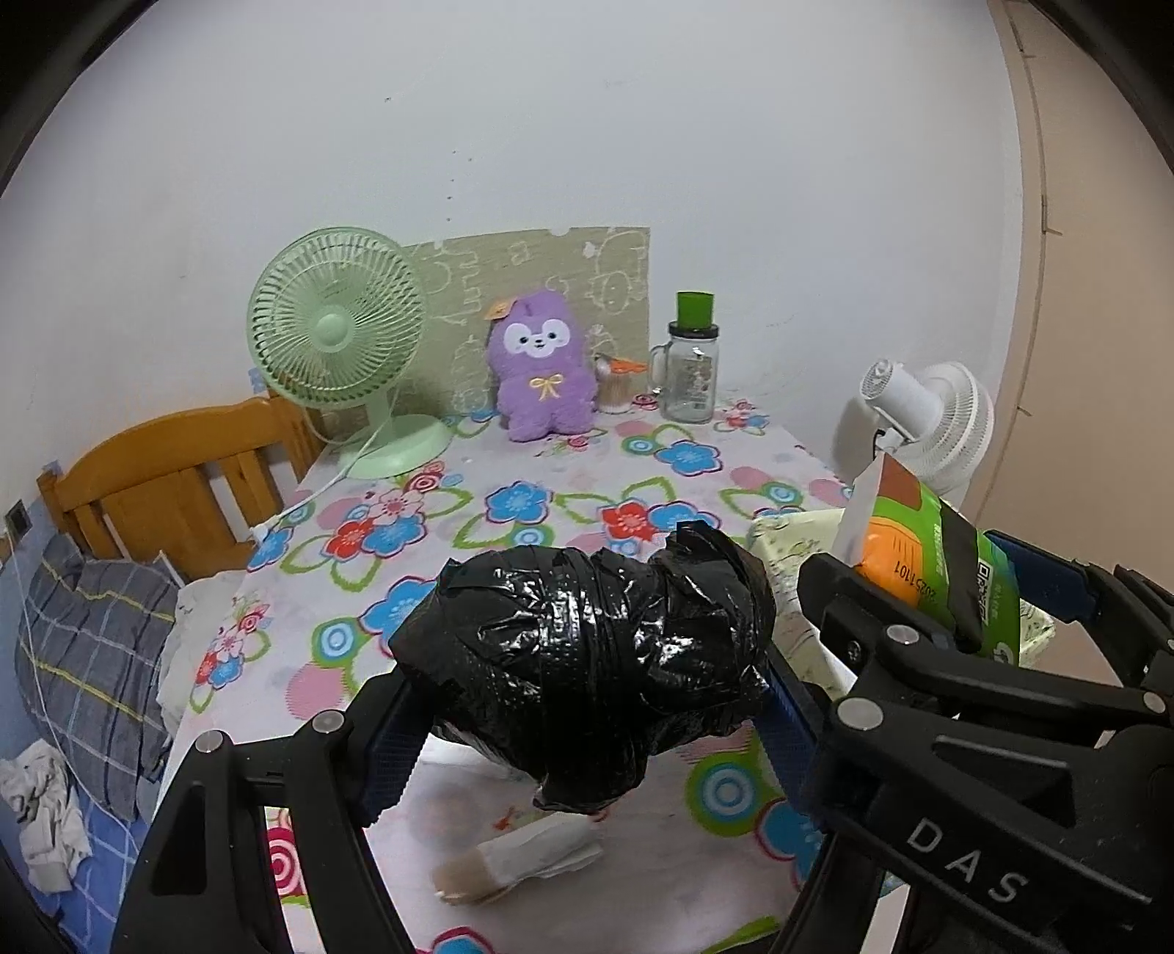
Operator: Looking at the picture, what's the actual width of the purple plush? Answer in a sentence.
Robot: The real-world width of the purple plush is close to 12.6 cm.
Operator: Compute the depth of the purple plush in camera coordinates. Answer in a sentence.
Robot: The range from the camera to the purple plush is 58.2 cm.
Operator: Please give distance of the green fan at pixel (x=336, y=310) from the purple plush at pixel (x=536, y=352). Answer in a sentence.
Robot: Measured in 3D, the distance from the green fan at pixel (x=336, y=310) to the purple plush at pixel (x=536, y=352) is 27.6 cm.
